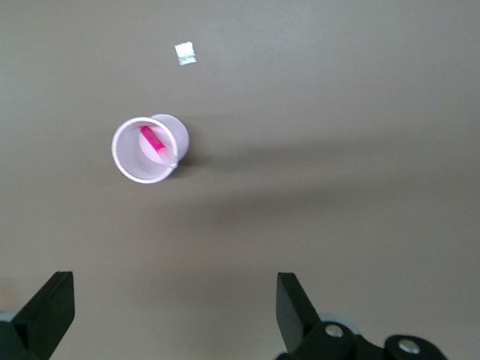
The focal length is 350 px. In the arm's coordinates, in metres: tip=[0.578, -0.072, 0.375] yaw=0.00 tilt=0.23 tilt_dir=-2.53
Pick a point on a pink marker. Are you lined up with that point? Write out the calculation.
Pink marker: pixel (156, 144)
Going straight down, the gripper lands at: (237, 137)
Offset right in the image ≈ -0.108 m
Offset up in the image ≈ 0.001 m
Image right, in the arm's axes = (cos(yaw), sin(yaw)) = (cos(0.00), sin(0.00)) = (1.000, 0.000)
Image up, in the arm's axes = (-sin(yaw), cos(yaw)) = (0.000, 1.000)
Move = offset right × image right + offset up × image up = -0.108 × (1.000, 0.000) + 0.001 × (0.000, 1.000) = (-0.108, 0.001) m
New position = tip + move = (0.578, -0.072) + (-0.108, 0.001) = (0.470, -0.071) m
Length of the move = √((-0.108)² + 0.001²) = 0.108 m
Lined up (within 0.02 m)? 0.108 ≥ 0.02, so no
